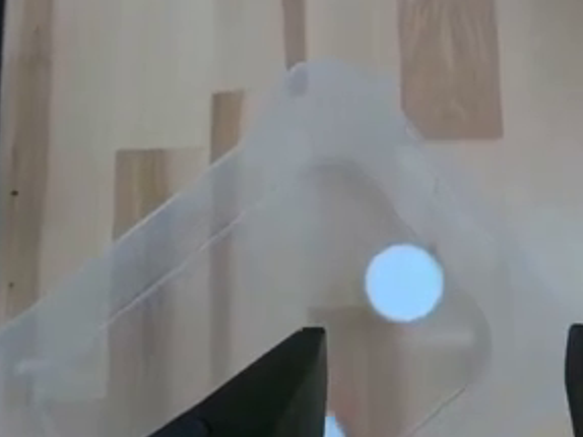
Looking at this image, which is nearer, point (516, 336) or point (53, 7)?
point (516, 336)

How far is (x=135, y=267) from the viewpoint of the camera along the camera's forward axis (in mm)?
306

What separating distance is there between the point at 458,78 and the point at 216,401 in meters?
0.253

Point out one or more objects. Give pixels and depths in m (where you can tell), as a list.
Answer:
- white-capped bottle [405, 283]: 0.223 m
- clear bin [124, 352]

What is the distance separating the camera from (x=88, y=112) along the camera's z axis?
1.057 ft

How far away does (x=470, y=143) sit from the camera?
0.295 m

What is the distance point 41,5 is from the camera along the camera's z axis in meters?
0.335

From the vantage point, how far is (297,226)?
30.0 cm

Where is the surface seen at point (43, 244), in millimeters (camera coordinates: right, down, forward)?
(-110, 12, 314)

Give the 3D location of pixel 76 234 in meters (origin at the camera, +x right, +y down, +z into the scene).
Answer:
(-0.095, 0.008, 0.313)

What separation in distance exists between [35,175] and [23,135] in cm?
2.1

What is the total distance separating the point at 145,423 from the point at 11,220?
11.1cm

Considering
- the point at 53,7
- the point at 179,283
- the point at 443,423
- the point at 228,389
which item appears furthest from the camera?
the point at 53,7

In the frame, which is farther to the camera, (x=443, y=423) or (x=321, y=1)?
(x=321, y=1)

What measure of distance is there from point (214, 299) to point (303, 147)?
0.079 m

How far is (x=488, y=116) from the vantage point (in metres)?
0.296

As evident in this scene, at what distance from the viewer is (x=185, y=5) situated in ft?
1.067

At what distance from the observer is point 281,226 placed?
301mm
